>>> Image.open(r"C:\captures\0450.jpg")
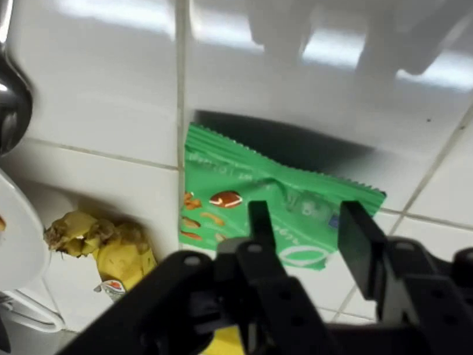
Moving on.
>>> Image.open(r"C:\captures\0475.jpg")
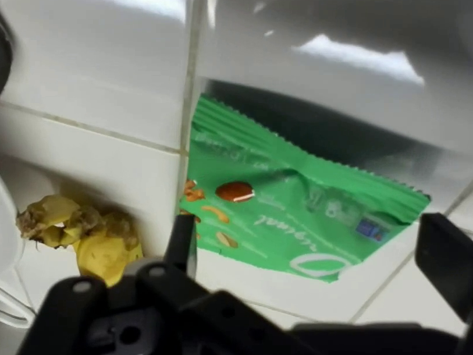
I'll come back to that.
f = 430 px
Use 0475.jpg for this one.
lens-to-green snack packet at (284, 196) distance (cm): 15.2
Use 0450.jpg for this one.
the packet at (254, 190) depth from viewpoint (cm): 18.0
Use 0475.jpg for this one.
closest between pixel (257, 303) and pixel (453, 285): pixel (453, 285)
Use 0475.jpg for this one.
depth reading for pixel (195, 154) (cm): 15.4
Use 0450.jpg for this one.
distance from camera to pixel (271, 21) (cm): 14.6
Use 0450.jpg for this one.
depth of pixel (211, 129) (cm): 18.8
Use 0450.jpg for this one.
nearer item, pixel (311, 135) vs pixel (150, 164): pixel (311, 135)
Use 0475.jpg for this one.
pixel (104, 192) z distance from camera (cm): 21.3
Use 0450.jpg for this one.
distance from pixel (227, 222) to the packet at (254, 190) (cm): 2.6
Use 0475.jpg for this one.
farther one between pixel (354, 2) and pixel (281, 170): pixel (281, 170)
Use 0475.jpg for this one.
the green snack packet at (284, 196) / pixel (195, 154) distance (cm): 3.5
